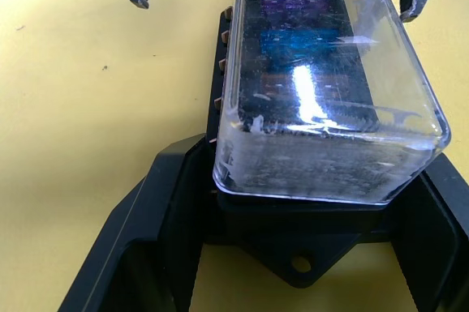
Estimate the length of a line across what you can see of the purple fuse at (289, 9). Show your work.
Real size ≈ 1.8 cm
Edge pixels: (262, 10), (327, 8)
Apparent size = sqrt((327 - 262)^2 + (10 - 8)^2) = 65 px
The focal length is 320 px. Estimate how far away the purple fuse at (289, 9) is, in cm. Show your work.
Distance from the camera = focal length * real size / apparent size = 320 * 1.8 / 65 = 8.9 cm
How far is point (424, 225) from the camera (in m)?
0.07
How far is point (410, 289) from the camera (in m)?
0.07
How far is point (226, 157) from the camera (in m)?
0.06
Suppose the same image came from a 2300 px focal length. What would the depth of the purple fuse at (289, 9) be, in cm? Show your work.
Distance from the camera = focal length * real size / apparent size = 2300 * 1.8 / 65 = 63.7 cm
